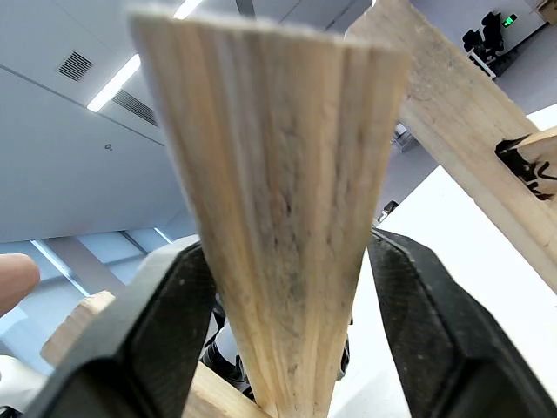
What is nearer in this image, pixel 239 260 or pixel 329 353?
pixel 239 260

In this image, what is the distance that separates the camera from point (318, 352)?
9.6cm

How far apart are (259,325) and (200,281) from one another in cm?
2.6

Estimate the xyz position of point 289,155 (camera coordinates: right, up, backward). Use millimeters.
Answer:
(1, 15, -59)

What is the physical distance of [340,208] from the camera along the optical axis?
6.6cm

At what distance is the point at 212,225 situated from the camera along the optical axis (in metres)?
0.066

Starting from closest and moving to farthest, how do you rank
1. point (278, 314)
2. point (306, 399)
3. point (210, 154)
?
point (210, 154) → point (278, 314) → point (306, 399)

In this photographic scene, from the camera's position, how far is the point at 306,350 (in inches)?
3.69

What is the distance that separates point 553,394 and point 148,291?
237mm

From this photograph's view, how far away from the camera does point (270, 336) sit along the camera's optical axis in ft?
0.293

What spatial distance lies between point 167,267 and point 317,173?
0.043 metres

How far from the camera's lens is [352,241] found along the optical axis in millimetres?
71

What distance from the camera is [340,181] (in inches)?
2.47

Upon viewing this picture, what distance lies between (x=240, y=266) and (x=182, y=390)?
3.5 centimetres

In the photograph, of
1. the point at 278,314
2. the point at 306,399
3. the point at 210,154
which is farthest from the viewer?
the point at 306,399

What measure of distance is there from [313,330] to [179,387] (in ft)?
0.139

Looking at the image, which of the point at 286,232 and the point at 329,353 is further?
the point at 329,353

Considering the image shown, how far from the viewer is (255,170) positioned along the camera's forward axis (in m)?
0.060

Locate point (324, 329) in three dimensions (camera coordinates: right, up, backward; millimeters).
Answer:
(13, -36, -89)

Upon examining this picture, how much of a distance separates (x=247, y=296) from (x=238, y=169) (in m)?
0.039

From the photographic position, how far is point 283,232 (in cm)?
6.6

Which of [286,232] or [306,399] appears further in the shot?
[306,399]

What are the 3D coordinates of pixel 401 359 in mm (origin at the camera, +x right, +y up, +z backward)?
(31, -37, -71)
